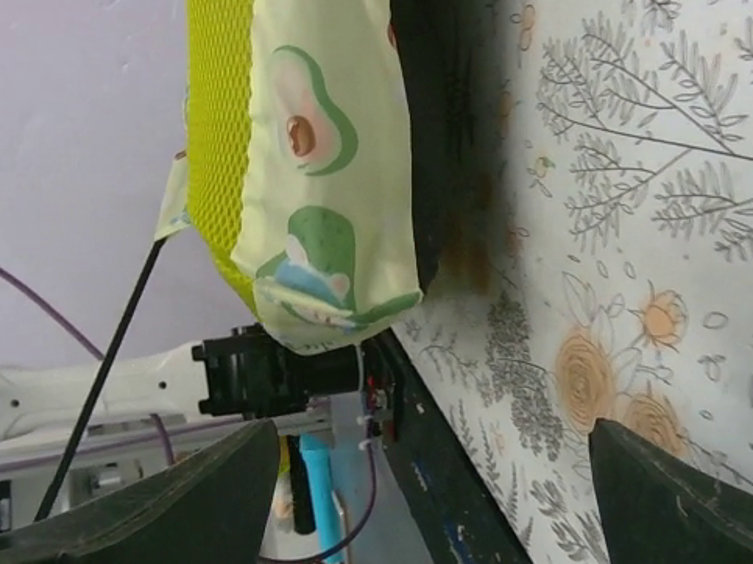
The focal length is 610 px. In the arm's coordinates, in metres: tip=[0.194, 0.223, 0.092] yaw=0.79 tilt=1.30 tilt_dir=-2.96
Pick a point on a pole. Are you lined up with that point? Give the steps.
Pole: pixel (108, 363)
Spot straight below the gripper: (703, 395)
Error right in the picture: about -0.401 m
Error up in the picture: about -0.089 m, after correcting for the viewing angle (in raw pixels, the point is above the landing spot)
Picture right, in the arm's axes = (cos(yaw), sin(yaw)) = (cos(0.79), sin(0.79)) = (0.704, 0.710)
Picture up, in the arm's axes = (-sin(yaw), cos(yaw)) = (-0.710, 0.704)
Move = error right * picture right + error up * picture up = -0.401 * (0.704, 0.710) + (-0.089) * (-0.710, 0.704) = (-0.219, -0.347) m
Goal = tip + move = (0.194, 0.223) + (-0.219, -0.347) = (-0.025, -0.124) m
Length of the move = sqrt((-0.219)^2 + (-0.347)^2) = 0.410 m
Lined up (within 0.02 m)? 0.410 >= 0.02, so no
